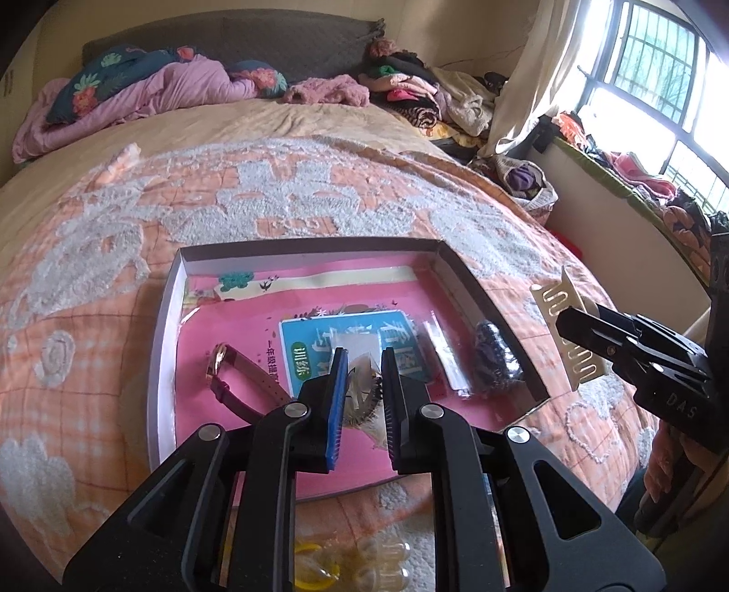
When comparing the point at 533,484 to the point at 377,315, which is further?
the point at 377,315

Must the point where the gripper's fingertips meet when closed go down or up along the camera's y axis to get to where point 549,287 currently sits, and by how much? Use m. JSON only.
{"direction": "up", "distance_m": 0.037}

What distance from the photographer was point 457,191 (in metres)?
0.570

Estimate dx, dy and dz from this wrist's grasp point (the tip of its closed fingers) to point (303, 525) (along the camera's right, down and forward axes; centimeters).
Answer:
(-3.9, 11.8, 0.1)

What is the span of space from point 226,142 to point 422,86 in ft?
4.117

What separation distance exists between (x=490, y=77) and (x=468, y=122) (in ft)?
2.103

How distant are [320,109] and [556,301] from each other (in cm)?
117.9

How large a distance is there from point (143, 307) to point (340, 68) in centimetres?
192.1

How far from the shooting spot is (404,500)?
0.515 ft

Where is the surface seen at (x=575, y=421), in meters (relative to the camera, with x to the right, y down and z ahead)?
(0.231, 0.144, 0.216)

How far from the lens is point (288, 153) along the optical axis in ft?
1.753

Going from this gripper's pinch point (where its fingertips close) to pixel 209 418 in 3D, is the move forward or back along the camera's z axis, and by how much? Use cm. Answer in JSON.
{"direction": "forward", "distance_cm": 3.5}

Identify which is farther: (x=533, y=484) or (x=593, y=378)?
(x=593, y=378)

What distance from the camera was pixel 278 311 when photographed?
247 millimetres

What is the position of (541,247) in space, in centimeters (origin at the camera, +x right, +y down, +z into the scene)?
(35.4, -8.5, 47.4)

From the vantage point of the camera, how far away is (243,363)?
0.637 feet

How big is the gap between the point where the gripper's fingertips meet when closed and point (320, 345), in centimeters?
10.7

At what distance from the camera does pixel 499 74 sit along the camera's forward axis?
4.621 feet

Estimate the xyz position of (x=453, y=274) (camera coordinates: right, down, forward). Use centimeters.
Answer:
(10.6, -1.9, 32.0)

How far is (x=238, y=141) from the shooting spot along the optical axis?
56.0 centimetres

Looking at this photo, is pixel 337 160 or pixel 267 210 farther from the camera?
pixel 337 160

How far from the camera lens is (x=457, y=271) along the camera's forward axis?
31.5cm

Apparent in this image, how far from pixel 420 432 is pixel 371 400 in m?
0.050

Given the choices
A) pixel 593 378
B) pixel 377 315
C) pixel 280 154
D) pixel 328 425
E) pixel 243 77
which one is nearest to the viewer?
pixel 328 425

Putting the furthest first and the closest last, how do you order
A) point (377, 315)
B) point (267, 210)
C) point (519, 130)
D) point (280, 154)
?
1. point (519, 130)
2. point (280, 154)
3. point (267, 210)
4. point (377, 315)

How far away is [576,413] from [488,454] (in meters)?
0.277

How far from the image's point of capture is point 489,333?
24.1 centimetres
